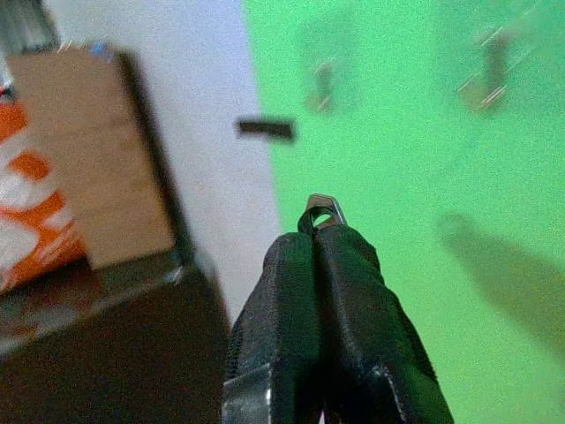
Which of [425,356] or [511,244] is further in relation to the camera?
[511,244]

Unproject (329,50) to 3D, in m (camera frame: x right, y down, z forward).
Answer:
(0.027, -0.088, 0.199)

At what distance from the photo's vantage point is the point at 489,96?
133 mm

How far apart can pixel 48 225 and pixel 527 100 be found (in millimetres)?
771

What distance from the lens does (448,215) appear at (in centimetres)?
16.8

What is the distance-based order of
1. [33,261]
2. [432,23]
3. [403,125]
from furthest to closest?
[33,261]
[403,125]
[432,23]

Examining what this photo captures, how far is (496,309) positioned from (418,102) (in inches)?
3.98

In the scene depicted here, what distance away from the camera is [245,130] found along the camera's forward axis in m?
0.332

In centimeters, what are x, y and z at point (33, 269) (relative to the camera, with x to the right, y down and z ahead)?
(-47.9, 11.7, 68.9)

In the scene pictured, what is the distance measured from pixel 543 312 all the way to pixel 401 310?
117 millimetres

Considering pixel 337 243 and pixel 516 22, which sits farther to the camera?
pixel 516 22

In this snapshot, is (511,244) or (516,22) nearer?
(516,22)

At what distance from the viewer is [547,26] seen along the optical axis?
112 mm

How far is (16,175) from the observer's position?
2.072 ft

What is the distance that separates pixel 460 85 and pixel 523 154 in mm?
36

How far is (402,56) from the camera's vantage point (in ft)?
0.527

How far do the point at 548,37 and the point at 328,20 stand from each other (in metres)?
0.110

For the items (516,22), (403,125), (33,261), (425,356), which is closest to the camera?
(425,356)

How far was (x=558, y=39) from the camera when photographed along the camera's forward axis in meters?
0.111

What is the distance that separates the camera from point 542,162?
0.410ft

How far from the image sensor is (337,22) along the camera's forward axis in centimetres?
18.7

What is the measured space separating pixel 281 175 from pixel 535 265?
0.196 metres

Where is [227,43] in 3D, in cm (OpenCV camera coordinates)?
(-4.6, -14.3, 30.7)
